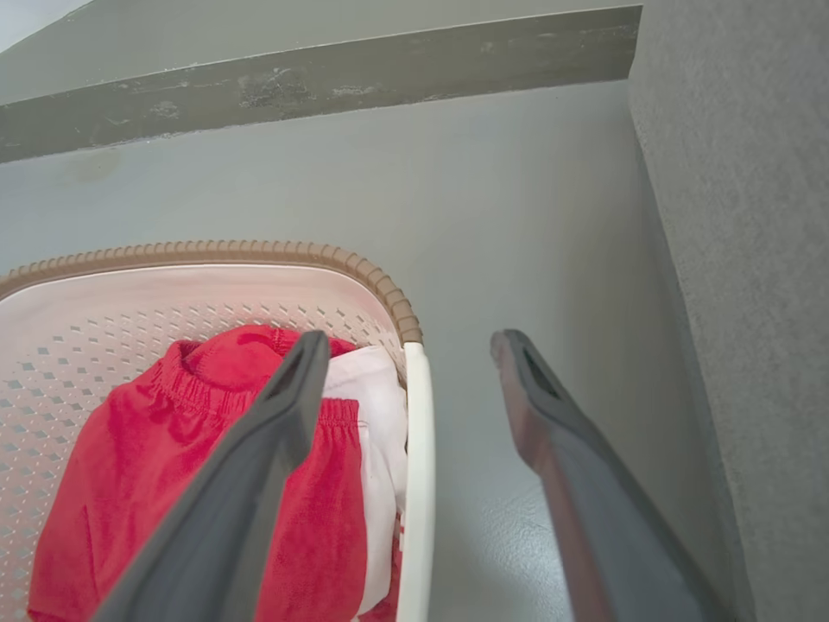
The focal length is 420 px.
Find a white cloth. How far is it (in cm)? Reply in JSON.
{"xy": [360, 378], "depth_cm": 23.6}
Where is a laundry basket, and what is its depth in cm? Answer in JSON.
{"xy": [69, 325], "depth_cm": 26.0}
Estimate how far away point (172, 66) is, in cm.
43.9
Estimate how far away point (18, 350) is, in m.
0.252
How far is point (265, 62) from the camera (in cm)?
42.4
